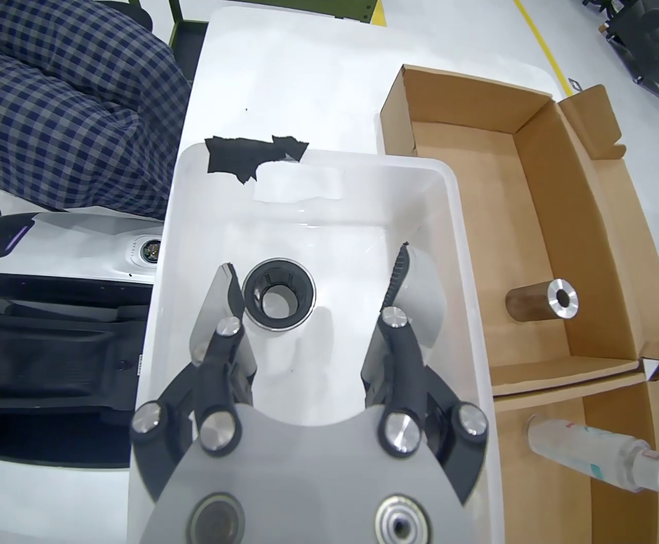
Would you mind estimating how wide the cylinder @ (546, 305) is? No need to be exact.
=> 4 cm.
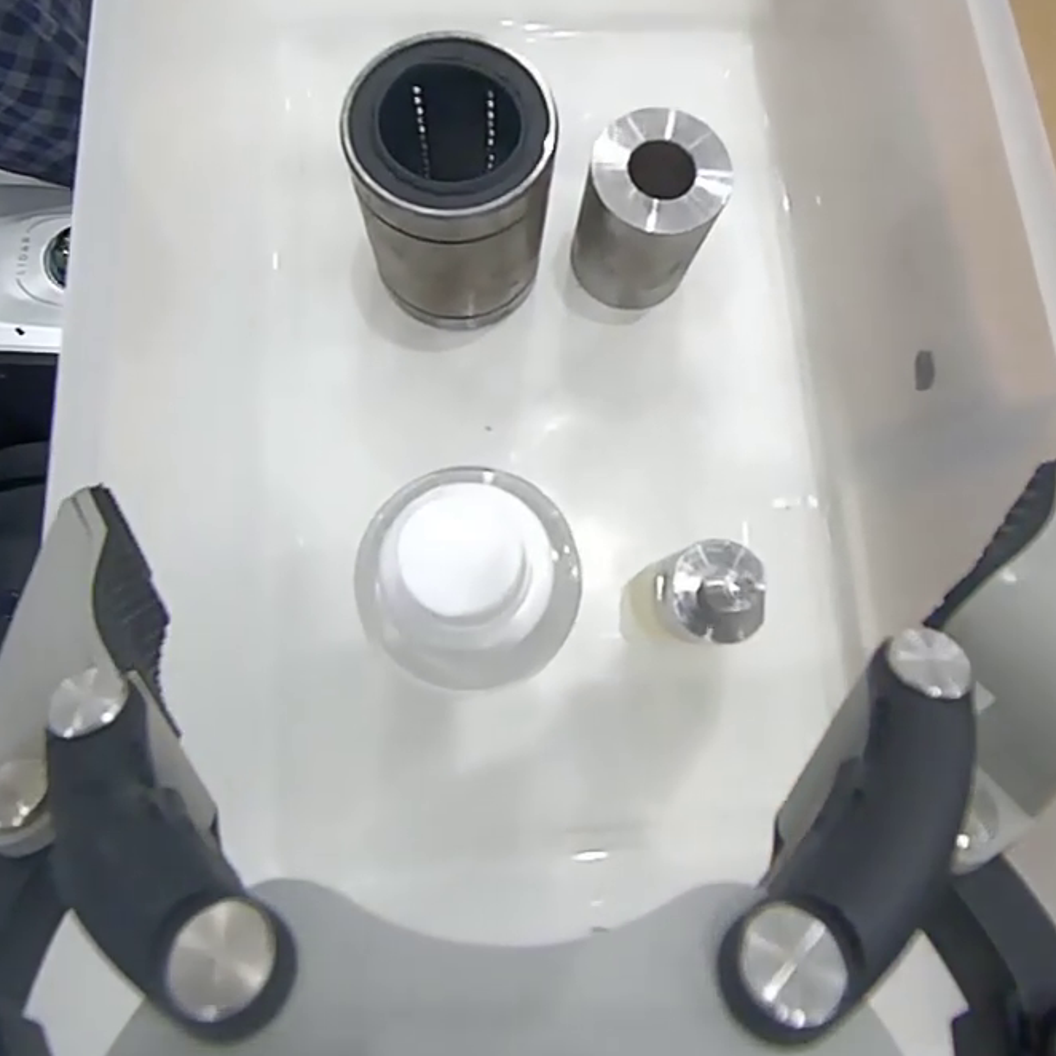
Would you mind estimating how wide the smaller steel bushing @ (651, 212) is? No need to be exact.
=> 3 cm.
